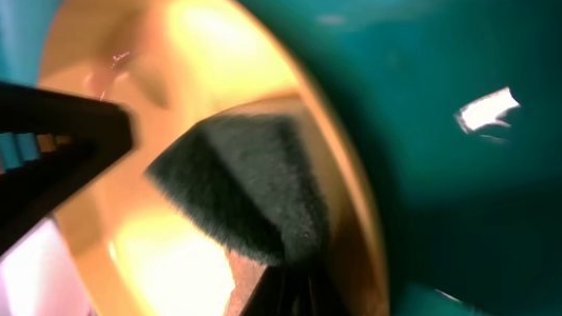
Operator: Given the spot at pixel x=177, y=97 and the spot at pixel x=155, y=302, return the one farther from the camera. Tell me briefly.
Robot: The spot at pixel x=155, y=302, it's more distant.
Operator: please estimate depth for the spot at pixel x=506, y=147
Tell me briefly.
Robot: About 7.1 cm from the camera.
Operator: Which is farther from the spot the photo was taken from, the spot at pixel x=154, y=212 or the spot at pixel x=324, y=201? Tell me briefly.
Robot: The farther one is the spot at pixel x=154, y=212.
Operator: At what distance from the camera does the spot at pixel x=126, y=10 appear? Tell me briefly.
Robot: It's about 12.8 cm away.
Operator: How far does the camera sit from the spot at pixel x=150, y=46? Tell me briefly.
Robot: About 13.0 cm from the camera.
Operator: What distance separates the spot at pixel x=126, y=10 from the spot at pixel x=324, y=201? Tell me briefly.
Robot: 10.4 cm or so.
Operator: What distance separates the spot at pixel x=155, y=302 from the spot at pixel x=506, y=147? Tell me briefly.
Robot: Looks like 17.2 cm.
